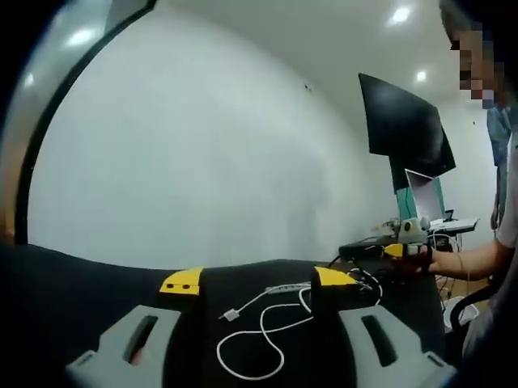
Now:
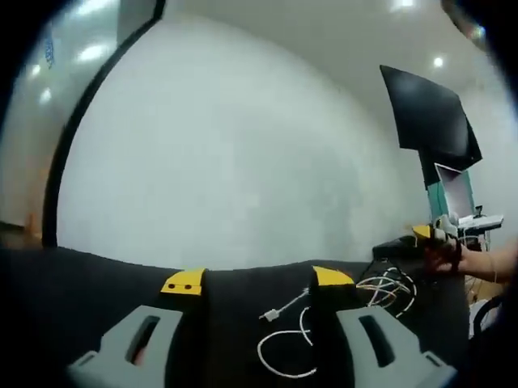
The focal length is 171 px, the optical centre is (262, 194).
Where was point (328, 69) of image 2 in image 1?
[304, 71]
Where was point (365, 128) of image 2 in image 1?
[335, 132]
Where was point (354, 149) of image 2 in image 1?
[322, 151]
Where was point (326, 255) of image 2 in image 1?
[290, 255]
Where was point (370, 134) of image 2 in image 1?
[340, 138]
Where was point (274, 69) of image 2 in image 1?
[250, 68]
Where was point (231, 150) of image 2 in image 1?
[197, 146]
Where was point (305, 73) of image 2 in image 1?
[280, 74]
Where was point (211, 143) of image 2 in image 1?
[178, 138]
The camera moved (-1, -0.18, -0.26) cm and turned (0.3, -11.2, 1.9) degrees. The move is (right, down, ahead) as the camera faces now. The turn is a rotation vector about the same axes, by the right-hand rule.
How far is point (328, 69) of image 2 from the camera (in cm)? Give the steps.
Same point in image 1: (304, 71)
Lens distortion: too large to triangulate
Depth by eye ≈ 145.1 cm
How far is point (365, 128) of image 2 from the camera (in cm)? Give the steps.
Same point in image 1: (335, 132)
Lens distortion: too large to triangulate
Depth by eye ≈ 151.3 cm
